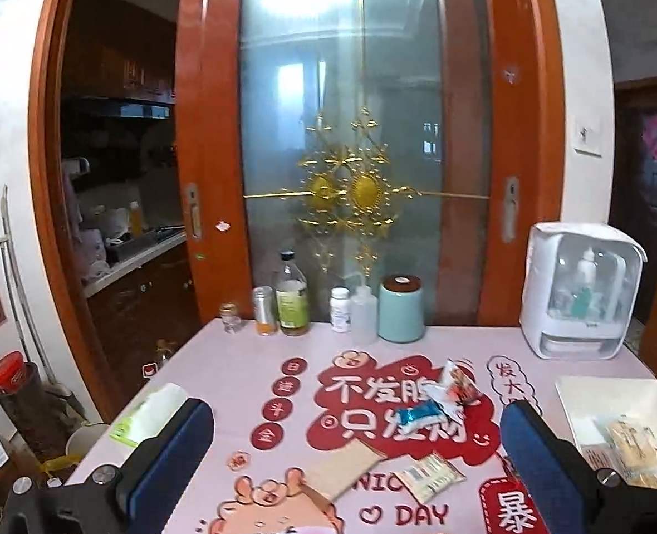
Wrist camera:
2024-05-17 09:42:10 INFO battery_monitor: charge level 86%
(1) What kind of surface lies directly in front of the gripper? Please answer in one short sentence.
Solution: It is a pink tabletop covering printed with red and white Chinese characters and cartoon designs.
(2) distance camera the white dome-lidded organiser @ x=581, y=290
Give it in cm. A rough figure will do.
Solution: About 59 cm.
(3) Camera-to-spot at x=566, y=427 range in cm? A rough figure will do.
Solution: About 43 cm.
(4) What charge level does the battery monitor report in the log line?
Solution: 86%
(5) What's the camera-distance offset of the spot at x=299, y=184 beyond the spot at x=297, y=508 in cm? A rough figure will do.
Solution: About 45 cm.
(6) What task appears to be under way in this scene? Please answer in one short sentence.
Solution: The gripper appears to be about to pick up or tidy the small packets in front of it.
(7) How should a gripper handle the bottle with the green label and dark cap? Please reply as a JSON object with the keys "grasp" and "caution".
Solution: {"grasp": "Close the jaws around the sides of the body and keep it upright while lifting.", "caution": "Use moderate force and avoid knocking over the neighbouring containers."}
